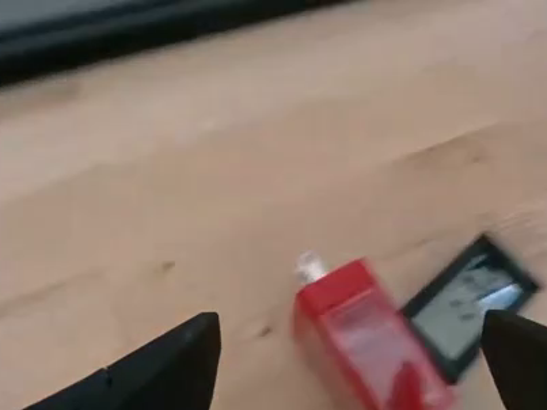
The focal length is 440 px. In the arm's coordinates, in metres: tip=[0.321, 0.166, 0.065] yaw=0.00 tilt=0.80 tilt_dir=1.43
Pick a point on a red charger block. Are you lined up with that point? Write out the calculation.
Red charger block: at (367, 355)
Going straight down, the gripper lands at: (324, 356)
Error right in the picture ≈ 0.012 m
Error up in the picture ≈ -0.001 m
Picture right, in the arm's axes = (cos(yaw), sin(yaw)) = (cos(0.00), sin(0.00)) = (1.000, 0.000)
Picture up, in the arm's axes = (-sin(yaw), cos(yaw)) = (0.000, 1.000)
Move = error right · picture right + error up · picture up = 0.012 · (1.000, 0.000) + (-0.001) · (0.000, 1.000) = (0.012, -0.001) m
Goal = tip + move = (0.321, 0.166) + (0.012, -0.001) = (0.333, 0.165) m
Distance to move = √(0.012² + (-0.001)²) = 0.012 m
Lined up (within 0.02 m)? 0.012 < 0.02, so yes
